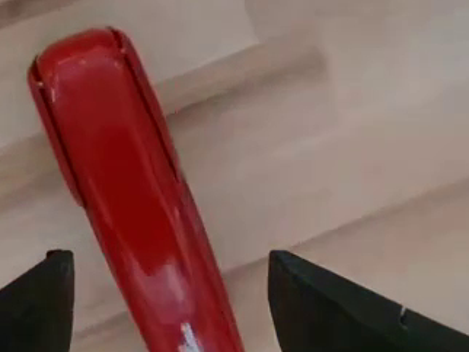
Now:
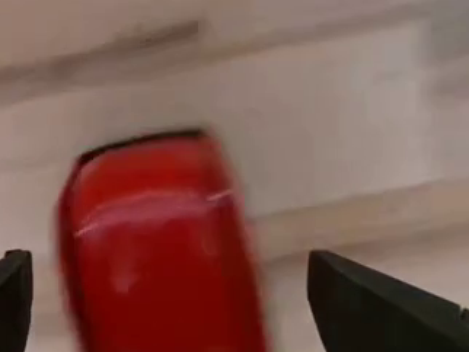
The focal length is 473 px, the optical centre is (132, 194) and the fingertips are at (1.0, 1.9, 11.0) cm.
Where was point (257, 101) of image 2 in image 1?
[137, 8]
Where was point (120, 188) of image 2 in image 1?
[67, 55]
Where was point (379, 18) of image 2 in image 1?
out of view
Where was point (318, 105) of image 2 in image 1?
[175, 6]
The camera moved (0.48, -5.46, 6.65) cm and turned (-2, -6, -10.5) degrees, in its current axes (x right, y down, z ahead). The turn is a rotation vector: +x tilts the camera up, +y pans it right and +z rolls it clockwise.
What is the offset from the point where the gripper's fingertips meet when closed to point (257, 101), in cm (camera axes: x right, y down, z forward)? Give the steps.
In image 1: (137, 8)
Lens distortion: small
With the camera's turn undone = (137, 8) rotated by (2, 6, 10.5) degrees = (223, -5)
Disparity in y = -5 - 101 = -106 px
Pixels from centre = -5 - 194 = -199 px
Depth = (focal length × move down - pixels from centre × move ahead) / disparity = (473 × (-5.46) - (-199) × 6.65) / (-106) = (-2582.58 - (-1323.35)) / (-106) = -1259.23 / (-106) = 11.9 cm
Right of the camera = (x - centre x) × depth / focal length = (257 - 132) × 11.9 / 473 = 3.1 cm
Down from the camera = (y - centre y) × depth / focal length = (101 - 194) × 11.9 / 473 = -2.3 cm
From the fingertips = (right, down, depth) - fingertips = (3.1, -2.3, 11.9) - (1.0, 1.9, 11.0) = (2.1, -4.2, 0.9) cm
Would the fingertips close on that exact spot? no
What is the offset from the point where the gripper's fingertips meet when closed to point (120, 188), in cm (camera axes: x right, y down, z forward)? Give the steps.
In image 1: (67, 55)
Lens distortion: small
With the camera's turn undone = (67, 55) rotated by (2, 6, 10.5) degrees = (144, 33)
Disparity in y = 33 - 188 = -155 px
Pixels from centre = 33 - 194 = -161 px
Depth = (focal length × move down - pixels from centre × move ahead) / disparity = (473 × (-5.46) - (-161) × 6.65) / (-155) = (-2582.58 - (-1070.65)) / (-155) = -1511.93 / (-155) = 9.8 cm
Right of the camera = (x - centre x) × depth / focal length = (120 - 132) × 9.8 / 473 = -0.2 cm
Down from the camera = (y - centre y) × depth / focal length = (188 - 194) × 9.8 / 473 = -0.1 cm
From the fingertips = (right, down, depth) - fingertips = (-0.2, -0.1, 9.8) - (1.0, 1.9, 11.0) = (-1.2, -2.0, -1.2) cm
Would the fingertips close on that exact spot? no
